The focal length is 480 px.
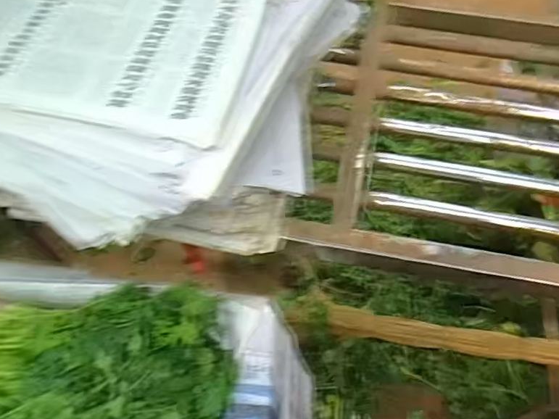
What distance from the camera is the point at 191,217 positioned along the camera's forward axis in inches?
18.20

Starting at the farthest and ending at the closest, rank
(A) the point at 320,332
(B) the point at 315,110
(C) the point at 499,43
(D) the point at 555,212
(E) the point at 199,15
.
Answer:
(A) the point at 320,332 → (D) the point at 555,212 → (C) the point at 499,43 → (B) the point at 315,110 → (E) the point at 199,15

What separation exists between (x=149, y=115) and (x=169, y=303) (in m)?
0.171

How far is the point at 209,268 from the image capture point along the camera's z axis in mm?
1306

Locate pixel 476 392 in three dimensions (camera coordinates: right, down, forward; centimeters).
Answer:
(49.1, 45.3, 116.0)

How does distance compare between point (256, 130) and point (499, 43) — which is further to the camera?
point (499, 43)

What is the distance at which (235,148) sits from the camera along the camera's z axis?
40.9 centimetres

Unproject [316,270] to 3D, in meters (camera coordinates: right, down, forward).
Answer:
(0.097, 0.156, 1.217)

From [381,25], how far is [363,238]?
37.2 cm

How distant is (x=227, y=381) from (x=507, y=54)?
58.9cm

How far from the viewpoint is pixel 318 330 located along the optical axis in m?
1.154

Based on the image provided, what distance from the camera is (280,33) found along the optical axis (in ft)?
1.543

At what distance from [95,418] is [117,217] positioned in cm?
15.6

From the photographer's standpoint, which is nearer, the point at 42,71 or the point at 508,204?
the point at 42,71

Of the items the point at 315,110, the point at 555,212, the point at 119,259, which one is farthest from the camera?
the point at 119,259

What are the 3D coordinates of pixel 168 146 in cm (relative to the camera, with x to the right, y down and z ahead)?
(-8.9, -5.2, 39.2)

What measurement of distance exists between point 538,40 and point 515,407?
34.78 inches

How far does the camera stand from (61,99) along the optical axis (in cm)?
41.3

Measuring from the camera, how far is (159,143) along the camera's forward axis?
392 mm

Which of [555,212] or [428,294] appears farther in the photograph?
[428,294]

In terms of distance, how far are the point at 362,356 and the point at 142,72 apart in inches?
36.86

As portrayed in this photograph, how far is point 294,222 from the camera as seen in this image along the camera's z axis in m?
0.503

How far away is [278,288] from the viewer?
4.045 feet
